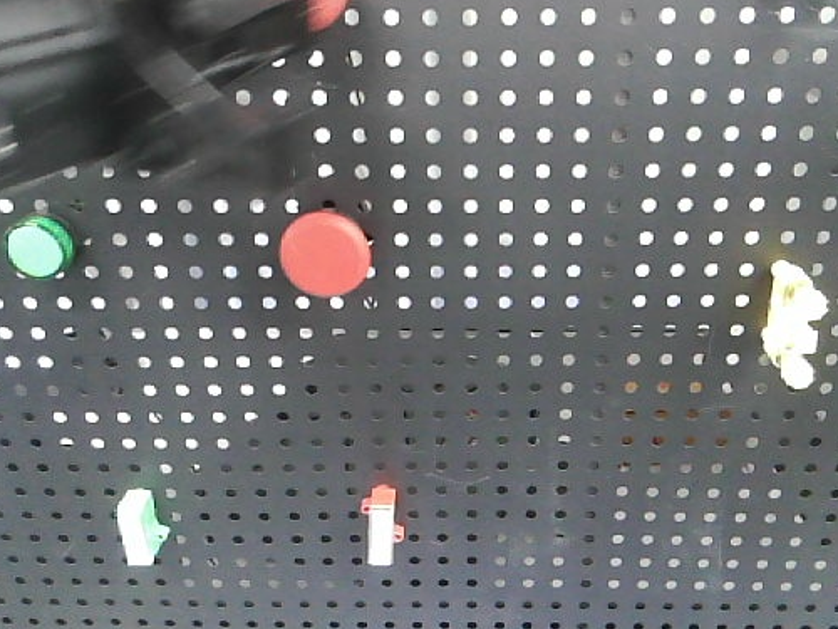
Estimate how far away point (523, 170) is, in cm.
35.9
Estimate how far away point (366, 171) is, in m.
0.36
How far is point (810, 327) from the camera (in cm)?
35.4
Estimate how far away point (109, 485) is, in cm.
43.7
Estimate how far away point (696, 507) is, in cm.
43.9
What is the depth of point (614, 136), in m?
0.35
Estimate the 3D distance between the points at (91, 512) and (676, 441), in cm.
31.4
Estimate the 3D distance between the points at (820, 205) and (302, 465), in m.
0.28
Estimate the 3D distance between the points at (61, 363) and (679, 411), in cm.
30.7
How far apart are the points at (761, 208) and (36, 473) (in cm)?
38.6
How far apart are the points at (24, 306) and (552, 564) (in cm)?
29.9
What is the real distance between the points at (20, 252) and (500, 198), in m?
0.21
